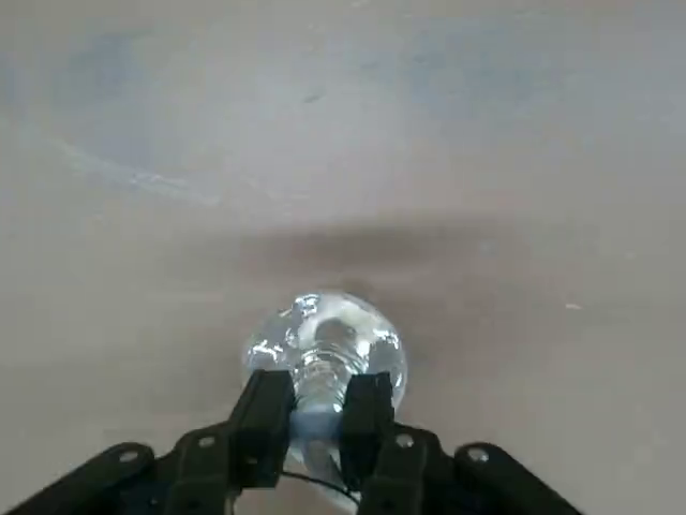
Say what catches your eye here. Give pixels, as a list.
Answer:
- lamp (324, 350)

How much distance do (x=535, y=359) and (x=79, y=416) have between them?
326mm

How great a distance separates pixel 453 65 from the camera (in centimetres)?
25.4

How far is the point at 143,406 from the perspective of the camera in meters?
0.291

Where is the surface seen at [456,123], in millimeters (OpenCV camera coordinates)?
(69, -87, 260)

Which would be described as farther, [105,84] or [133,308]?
[133,308]

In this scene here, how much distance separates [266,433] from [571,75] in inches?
10.78

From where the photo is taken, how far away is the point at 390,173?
0.869 ft

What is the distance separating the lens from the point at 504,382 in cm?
29.7

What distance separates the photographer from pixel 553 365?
295 millimetres

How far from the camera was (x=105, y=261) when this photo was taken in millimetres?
270

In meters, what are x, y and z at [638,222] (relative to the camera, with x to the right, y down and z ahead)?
(0.197, -0.027, 0.277)

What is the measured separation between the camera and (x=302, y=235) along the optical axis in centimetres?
27.1

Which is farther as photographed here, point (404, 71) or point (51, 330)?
point (51, 330)

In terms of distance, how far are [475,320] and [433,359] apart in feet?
0.132

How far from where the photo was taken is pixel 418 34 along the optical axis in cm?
25.0

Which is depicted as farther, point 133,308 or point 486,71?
point 133,308

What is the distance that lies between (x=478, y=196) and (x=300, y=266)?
4.92 inches
